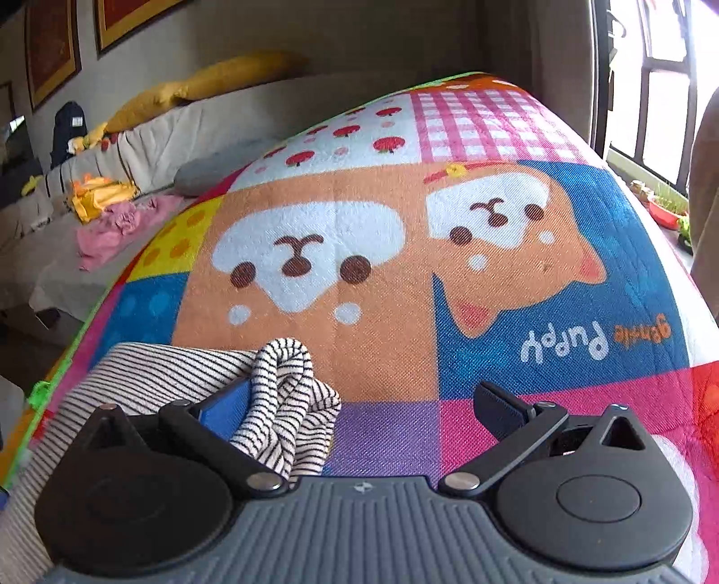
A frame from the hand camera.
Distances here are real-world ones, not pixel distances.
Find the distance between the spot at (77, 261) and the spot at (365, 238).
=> ~90 centimetres
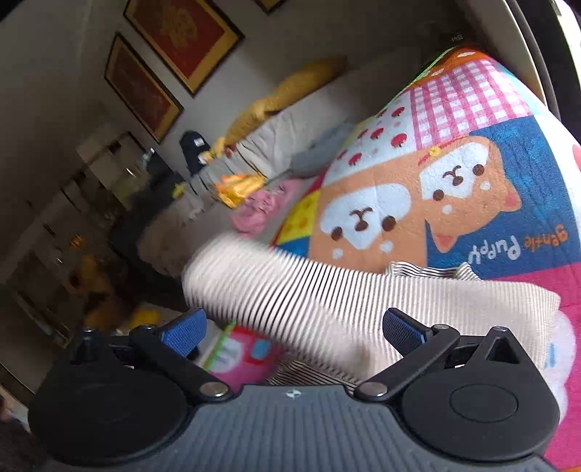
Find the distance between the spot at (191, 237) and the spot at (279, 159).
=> ~83 centimetres
